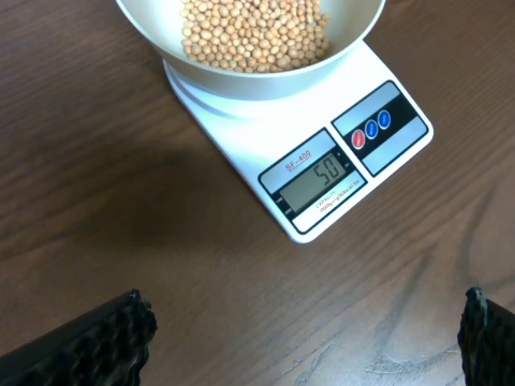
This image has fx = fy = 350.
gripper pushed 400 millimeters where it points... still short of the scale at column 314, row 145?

no

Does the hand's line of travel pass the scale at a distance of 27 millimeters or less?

yes

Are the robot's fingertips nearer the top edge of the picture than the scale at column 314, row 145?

no

